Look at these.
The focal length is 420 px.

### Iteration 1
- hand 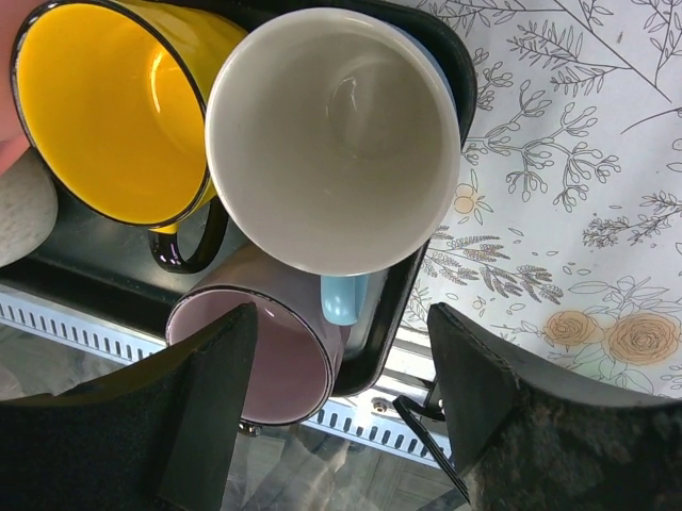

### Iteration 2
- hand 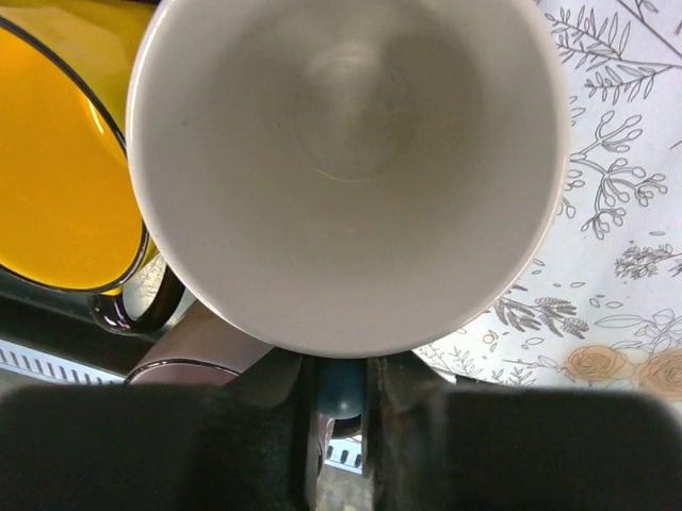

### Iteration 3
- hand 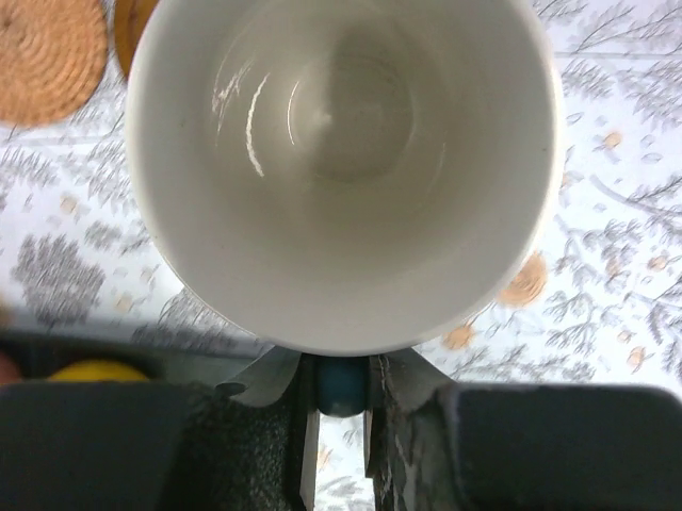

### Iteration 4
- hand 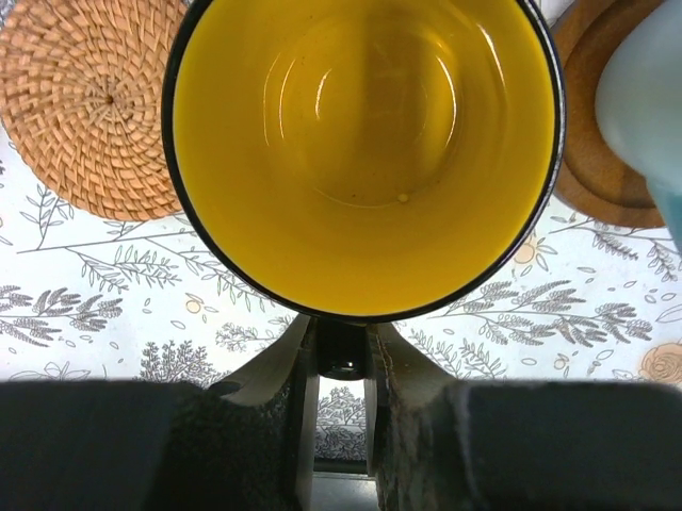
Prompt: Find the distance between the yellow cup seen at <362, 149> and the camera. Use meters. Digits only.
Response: 0.167

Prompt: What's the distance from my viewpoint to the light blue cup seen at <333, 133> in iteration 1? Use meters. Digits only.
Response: 0.219

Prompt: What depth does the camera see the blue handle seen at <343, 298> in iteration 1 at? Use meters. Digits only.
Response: 0.162

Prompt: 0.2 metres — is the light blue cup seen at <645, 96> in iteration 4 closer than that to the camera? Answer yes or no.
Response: yes

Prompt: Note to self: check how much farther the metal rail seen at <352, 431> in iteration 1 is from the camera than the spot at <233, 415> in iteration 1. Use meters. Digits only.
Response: 0.223

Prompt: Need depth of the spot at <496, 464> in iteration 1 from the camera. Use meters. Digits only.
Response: 0.086

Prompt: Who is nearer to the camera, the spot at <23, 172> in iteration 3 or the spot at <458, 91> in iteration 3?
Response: spot at <458, 91> in iteration 3

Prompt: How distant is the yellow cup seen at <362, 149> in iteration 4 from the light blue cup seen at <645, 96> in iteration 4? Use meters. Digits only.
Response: 0.095

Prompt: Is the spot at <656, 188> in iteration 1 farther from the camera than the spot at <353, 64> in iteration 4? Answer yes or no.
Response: yes

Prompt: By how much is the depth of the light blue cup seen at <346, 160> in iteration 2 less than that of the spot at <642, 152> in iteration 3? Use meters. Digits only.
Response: 0.120

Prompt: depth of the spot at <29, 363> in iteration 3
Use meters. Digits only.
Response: 0.281

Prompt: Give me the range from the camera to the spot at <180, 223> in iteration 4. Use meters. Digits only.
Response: 0.204

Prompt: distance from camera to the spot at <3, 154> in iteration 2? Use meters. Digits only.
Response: 0.151

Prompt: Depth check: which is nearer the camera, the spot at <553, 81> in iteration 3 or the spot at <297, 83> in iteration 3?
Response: spot at <553, 81> in iteration 3

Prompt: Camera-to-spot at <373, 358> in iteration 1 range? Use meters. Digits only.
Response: 0.280

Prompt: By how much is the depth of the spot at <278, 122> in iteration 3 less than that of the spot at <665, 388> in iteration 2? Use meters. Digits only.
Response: 0.099

